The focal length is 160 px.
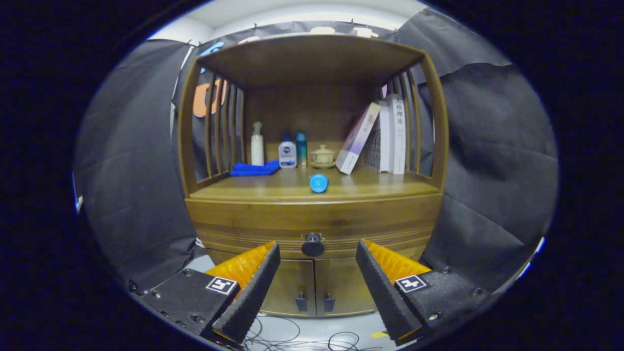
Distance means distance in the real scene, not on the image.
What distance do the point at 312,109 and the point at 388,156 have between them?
34.6 centimetres

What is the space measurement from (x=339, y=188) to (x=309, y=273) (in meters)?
0.23

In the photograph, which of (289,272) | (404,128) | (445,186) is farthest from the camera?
(445,186)

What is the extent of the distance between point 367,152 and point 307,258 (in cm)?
44.4

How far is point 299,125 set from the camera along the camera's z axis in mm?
590

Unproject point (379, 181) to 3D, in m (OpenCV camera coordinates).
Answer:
(0.153, 0.016, 0.351)

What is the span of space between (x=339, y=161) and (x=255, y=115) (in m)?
0.39

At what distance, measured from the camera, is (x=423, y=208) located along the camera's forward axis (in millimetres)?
258

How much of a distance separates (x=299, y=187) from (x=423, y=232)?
29.3 cm

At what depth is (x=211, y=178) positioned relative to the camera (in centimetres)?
37.6

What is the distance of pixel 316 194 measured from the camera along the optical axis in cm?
29.0

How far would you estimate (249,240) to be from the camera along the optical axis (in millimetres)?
279

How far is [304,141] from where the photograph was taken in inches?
22.45

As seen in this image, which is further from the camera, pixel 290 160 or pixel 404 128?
pixel 290 160

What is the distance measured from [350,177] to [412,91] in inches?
12.84

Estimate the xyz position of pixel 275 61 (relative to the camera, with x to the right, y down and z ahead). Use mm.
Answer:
(-106, -364, 337)

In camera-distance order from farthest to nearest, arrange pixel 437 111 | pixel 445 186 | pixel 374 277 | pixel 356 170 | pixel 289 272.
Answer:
pixel 445 186
pixel 356 170
pixel 289 272
pixel 437 111
pixel 374 277

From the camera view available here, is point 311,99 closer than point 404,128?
No

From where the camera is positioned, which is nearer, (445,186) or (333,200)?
(333,200)

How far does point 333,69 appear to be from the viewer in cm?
40.8

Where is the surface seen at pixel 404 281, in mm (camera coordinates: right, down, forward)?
(51, 68, 61)

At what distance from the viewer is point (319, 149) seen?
54.6 centimetres

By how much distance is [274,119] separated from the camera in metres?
0.59
